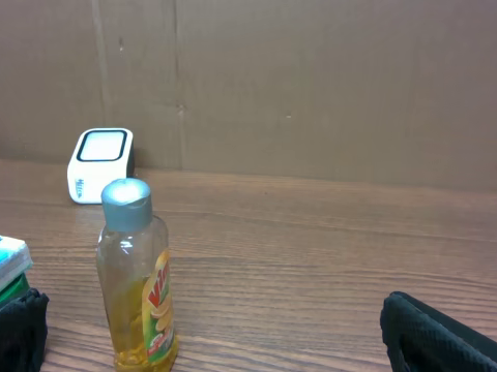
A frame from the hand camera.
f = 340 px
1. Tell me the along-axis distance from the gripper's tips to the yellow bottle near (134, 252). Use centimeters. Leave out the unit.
10.6
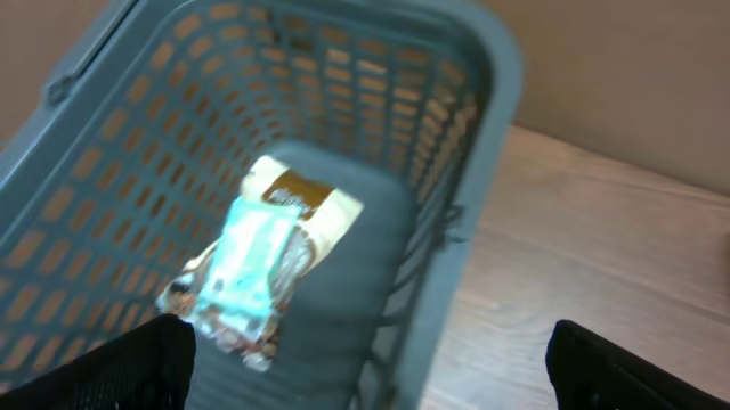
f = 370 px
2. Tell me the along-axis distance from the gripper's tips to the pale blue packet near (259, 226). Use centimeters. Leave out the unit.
29.4
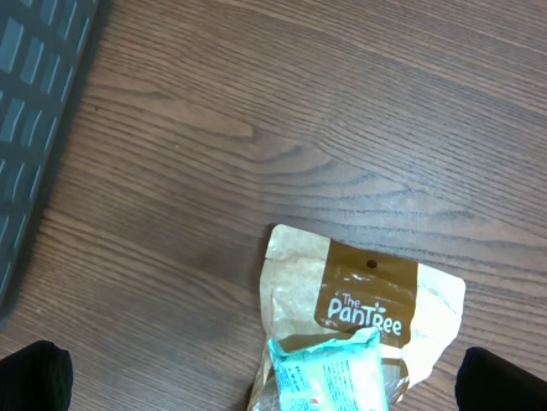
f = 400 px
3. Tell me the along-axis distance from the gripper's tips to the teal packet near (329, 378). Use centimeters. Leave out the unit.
12.3
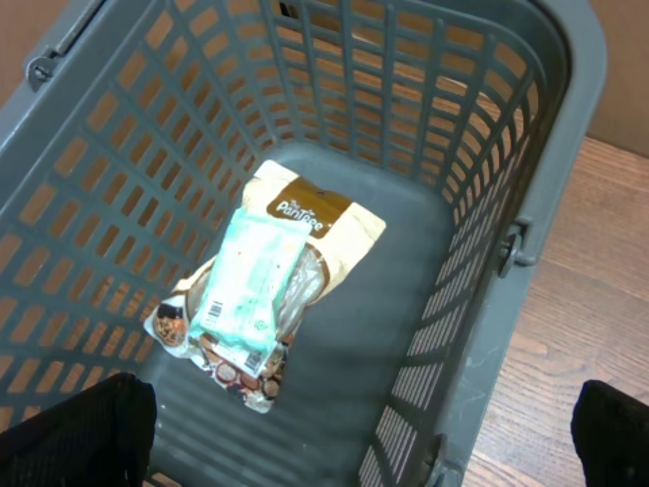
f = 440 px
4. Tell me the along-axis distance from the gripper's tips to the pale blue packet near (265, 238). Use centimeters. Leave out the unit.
30.6
